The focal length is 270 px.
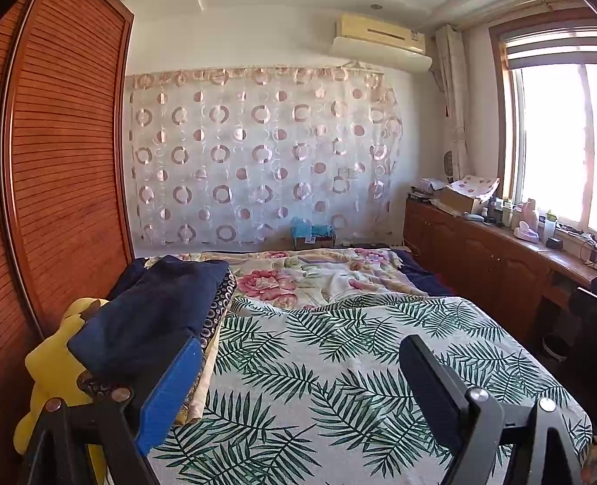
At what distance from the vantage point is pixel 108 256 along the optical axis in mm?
917

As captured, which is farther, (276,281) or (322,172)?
(322,172)

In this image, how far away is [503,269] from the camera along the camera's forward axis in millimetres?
1244

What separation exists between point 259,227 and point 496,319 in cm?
182.9

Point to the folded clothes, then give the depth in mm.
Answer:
(148, 319), 275 mm

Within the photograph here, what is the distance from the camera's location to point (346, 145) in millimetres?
2036

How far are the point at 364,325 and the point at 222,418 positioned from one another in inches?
11.22

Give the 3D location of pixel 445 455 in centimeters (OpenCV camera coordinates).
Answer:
(16.1, 22.5, 19.2)

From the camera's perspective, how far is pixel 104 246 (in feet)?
2.928

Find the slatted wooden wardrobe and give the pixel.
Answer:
(60, 169)

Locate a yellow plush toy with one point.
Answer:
(49, 367)

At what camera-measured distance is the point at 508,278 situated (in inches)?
46.95

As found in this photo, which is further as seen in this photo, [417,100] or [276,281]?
[417,100]

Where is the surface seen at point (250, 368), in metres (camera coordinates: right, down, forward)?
(-0.068, 0.176, 0.350)

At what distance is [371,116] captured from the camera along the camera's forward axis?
1982 mm

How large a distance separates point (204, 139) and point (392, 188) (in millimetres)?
1559

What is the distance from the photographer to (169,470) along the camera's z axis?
17.9 centimetres

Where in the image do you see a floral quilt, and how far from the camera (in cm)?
[307, 279], 122.9 cm

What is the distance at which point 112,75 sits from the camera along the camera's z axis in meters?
0.800

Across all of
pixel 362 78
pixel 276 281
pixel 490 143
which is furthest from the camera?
pixel 362 78

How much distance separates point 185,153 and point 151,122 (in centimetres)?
40.0
